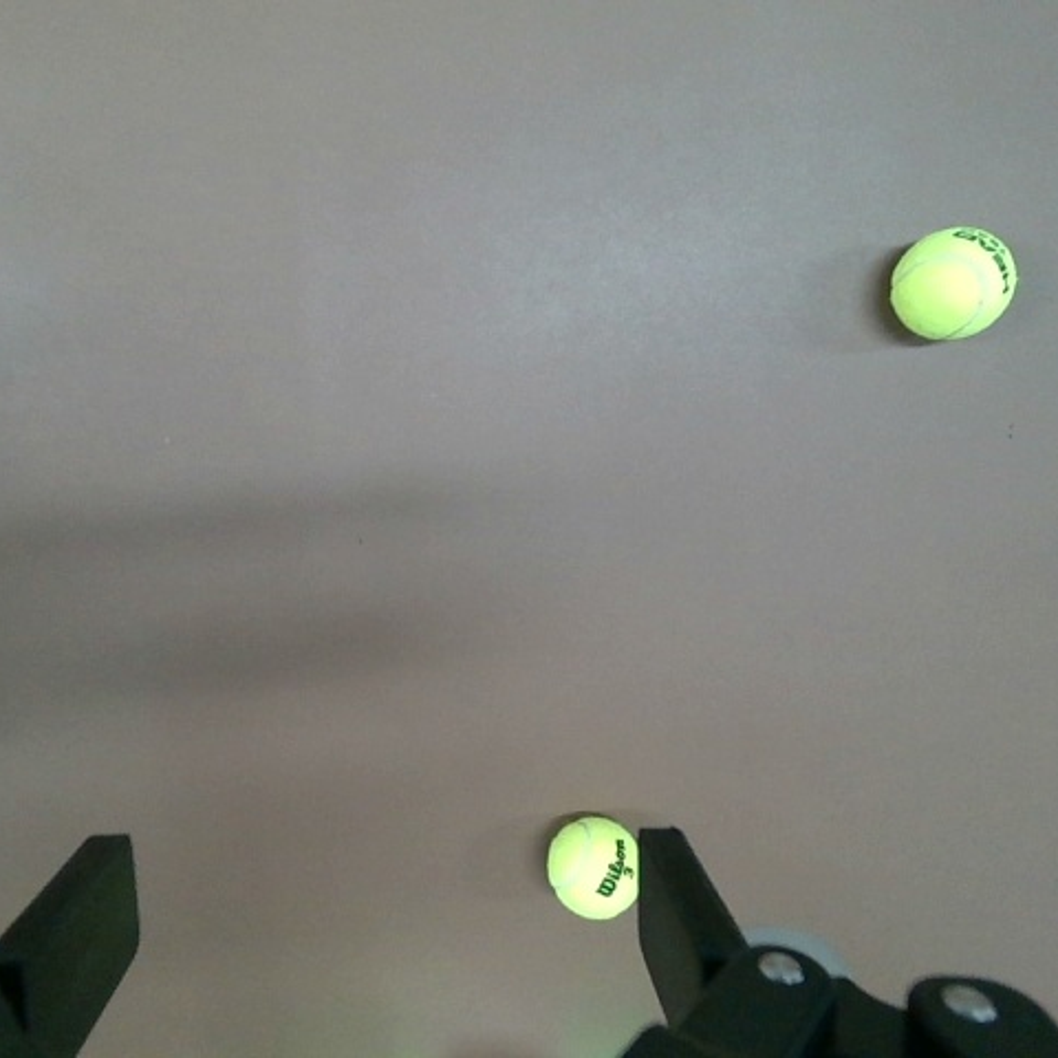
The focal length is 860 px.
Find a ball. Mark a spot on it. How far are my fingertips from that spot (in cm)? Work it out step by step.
Where the fingertips would meet: pixel (387, 843), depth ≈ 16.4 cm
Ball: pixel (955, 281), depth ≈ 50.7 cm
Forward = object depth - fingertip depth = 50.7 - 16.4 = 34.3 cm
Right of the fingertips ≈ 31.7 cm
Down from the fingertips ≈ -21.1 cm
Distance = √(forward² + right² + down²) = √(34.3² + 31.7² + (-21.1)²) = 51.3 cm
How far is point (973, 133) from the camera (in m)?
0.54
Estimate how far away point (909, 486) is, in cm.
58.3
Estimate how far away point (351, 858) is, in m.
0.67
